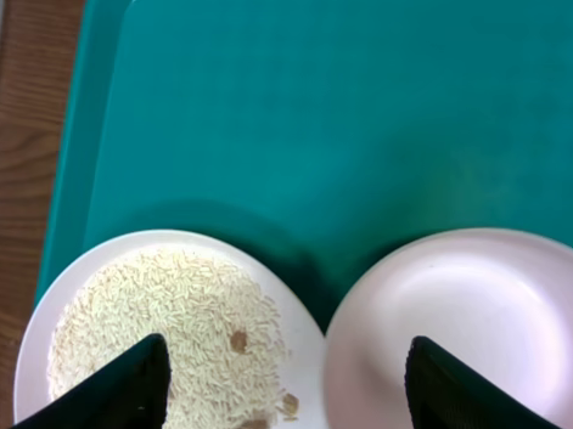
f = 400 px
1. How far off is the pink bowl at (496, 312) from the plate at (287, 314)? Report lengths in millimeters. Tell me briefly.
That's roughly 97 millimeters.
2. How far off is the teal tray at (363, 117) from the spot at pixel (537, 266)? Report lengths in millimeters. Tell me briefly.
That's roughly 104 millimeters.
3. How far off is the spot at pixel (458, 302) from the spot at pixel (208, 244)? Report lengths in millimeters. Tell me briefly.
That's roughly 123 millimeters.
